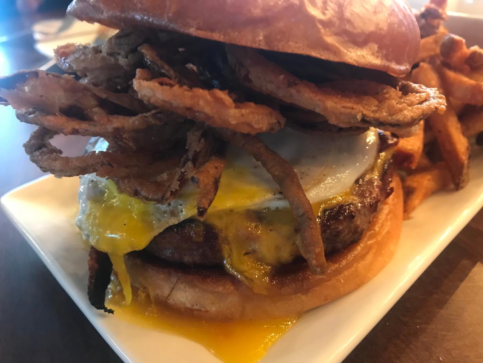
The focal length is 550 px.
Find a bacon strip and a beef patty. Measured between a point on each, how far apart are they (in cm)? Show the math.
Bacon strip: at (98, 279), depth ~ 19.2 cm
Beef patty: at (330, 222), depth ~ 19.0 cm
Offset across the image ~ 8.3 cm
Depth offset = 19.2 - 19.0 = 0.2 cm
Straight-line distance = sqrt(offset across the image**2 + depth offset**2) = sqrt(8.3**2 + 0.2**2) = 8.3 cm
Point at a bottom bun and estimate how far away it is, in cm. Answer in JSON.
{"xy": [283, 285], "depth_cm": 19.0}
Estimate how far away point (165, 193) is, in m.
0.174
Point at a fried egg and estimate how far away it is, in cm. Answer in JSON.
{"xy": [233, 195], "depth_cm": 18.6}
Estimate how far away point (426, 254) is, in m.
0.203
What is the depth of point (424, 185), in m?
0.234
